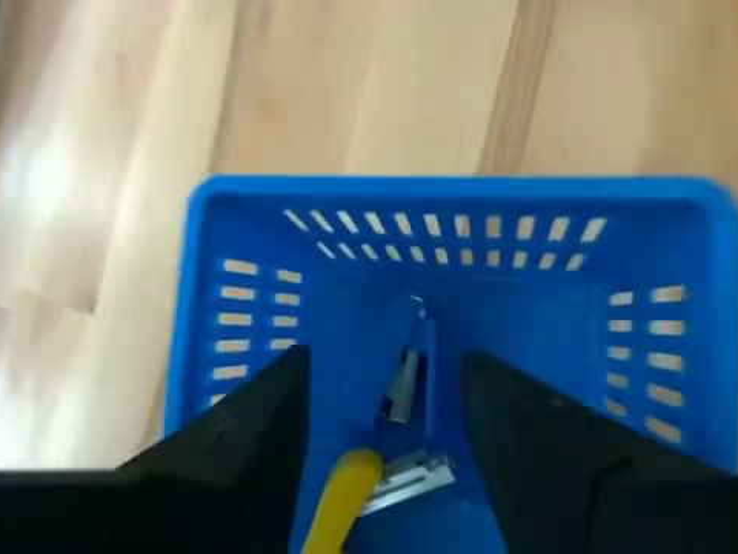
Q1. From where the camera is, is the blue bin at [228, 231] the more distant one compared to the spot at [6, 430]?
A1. No

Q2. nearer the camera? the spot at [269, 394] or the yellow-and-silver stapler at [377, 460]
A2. spot at [269, 394]

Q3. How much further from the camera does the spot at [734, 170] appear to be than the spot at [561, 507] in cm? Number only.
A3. 8

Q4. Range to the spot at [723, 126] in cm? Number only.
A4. 14

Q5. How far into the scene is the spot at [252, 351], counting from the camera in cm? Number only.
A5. 14

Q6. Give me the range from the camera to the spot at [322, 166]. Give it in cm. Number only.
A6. 17

